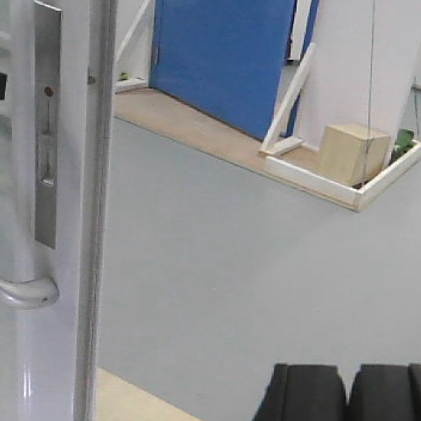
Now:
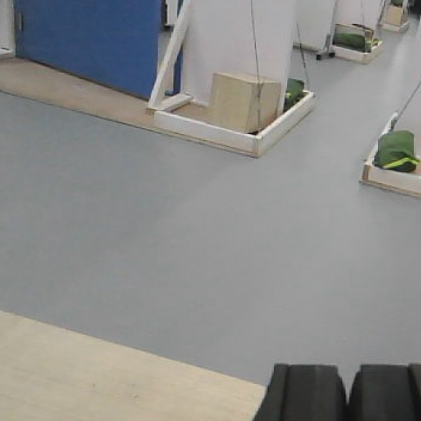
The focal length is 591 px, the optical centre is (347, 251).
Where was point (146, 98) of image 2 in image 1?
[260, 139]
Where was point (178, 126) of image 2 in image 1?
[287, 173]
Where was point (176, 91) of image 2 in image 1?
[289, 133]
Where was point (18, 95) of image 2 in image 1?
[145, 127]
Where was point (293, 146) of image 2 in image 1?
[395, 201]
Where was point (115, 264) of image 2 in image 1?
[206, 323]
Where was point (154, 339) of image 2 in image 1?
[232, 415]
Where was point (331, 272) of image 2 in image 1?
[418, 355]
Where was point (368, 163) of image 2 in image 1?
out of view
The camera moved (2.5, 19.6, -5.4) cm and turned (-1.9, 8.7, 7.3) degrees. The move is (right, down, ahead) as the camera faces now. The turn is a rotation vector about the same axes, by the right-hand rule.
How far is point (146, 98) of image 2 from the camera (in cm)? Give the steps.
Match in image 1: (260, 139)
Lens distortion: small
Without the rotation = (260, 139) rotated by (1.9, -8.7, -7.3) degrees = (149, 132)
Disparity in y = 132 - 98 = 34 px
Pixels from centre = 132 - 251 = -119 px
Depth = (focal length * move down - pixels from centre * move ahead) / disparity = (591 * 19.6 - (-119) * (-5.4)) / 34 = (11583.6 - 642.6) / 34 = 10941 / 34 = 321.8 cm
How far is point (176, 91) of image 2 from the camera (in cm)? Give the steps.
Match in image 1: (289, 133)
Lens distortion: small
Without the rotation = (289, 133) rotated by (1.9, -8.7, -7.3) degrees = (179, 123)
Disparity in y = 123 - 91 = 32 px
Pixels from centre = 123 - 251 = -128 px
Depth = (focal length * move down - pixels from centre * move ahead) / disparity = (591 * 19.6 - (-128) * (-5.4)) / 32 = (11583.6 - 691.2) / 32 = 10892.4 / 32 = 340.4 cm
